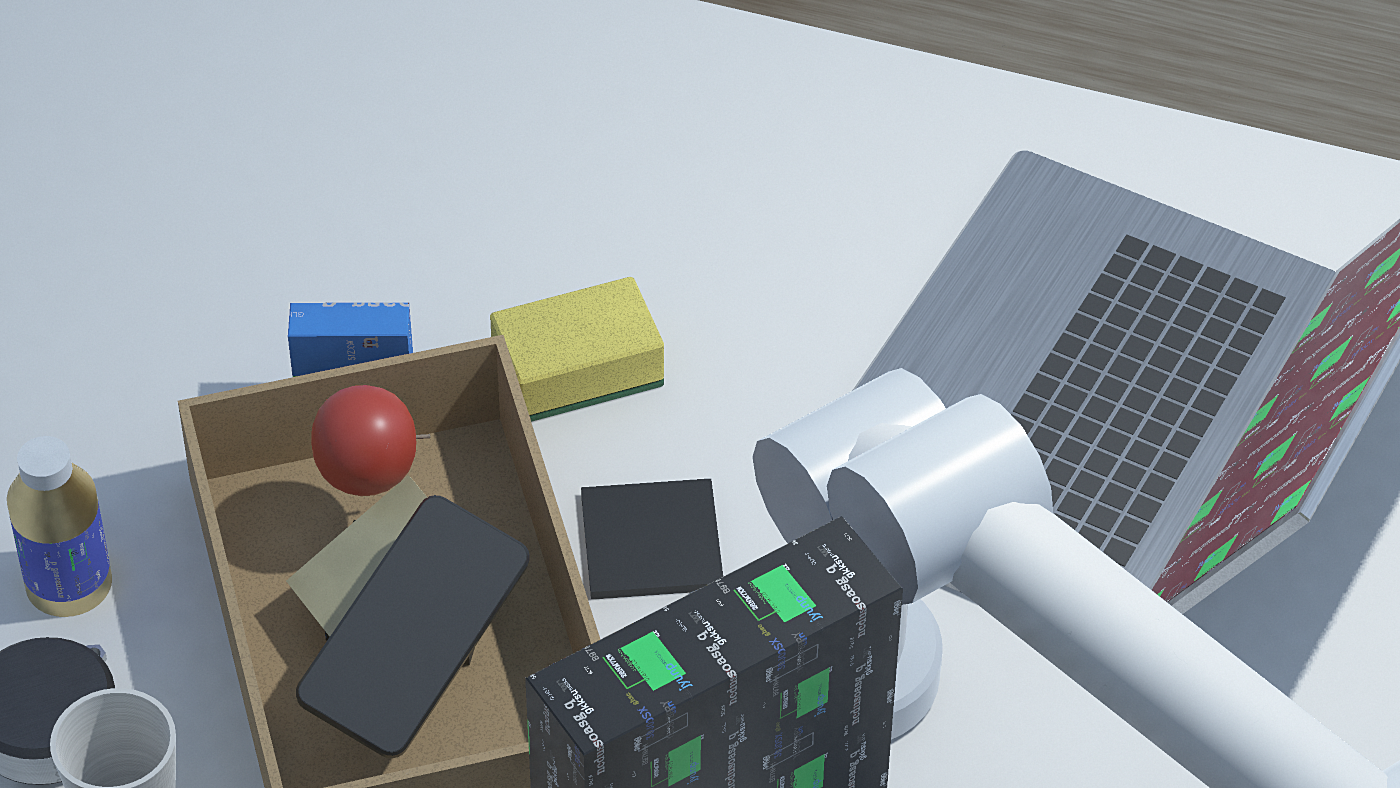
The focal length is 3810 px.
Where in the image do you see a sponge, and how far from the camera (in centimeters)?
(582,347), 234.8 centimeters

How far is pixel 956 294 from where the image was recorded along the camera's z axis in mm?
2416

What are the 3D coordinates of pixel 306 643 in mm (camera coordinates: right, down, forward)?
(-232, 147, 2249)

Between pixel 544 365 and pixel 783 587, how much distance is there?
0.451 meters

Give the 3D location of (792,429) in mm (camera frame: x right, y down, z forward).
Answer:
(50, 19, 2066)

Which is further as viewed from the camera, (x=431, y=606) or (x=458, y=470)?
(x=458, y=470)

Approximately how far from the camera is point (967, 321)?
2402mm

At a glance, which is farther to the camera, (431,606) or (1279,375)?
(1279,375)

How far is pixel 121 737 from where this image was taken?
6.992 ft

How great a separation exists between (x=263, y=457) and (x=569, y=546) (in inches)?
9.09

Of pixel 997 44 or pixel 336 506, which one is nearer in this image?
pixel 336 506

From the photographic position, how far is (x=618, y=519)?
2.304 m

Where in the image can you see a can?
(41, 700)

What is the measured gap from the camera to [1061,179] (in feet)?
8.137

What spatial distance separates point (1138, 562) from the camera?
7.482 ft

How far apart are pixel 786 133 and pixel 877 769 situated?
609mm

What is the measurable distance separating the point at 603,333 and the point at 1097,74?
150.0cm

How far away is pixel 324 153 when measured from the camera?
2.507 meters

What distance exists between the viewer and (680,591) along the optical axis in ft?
7.471
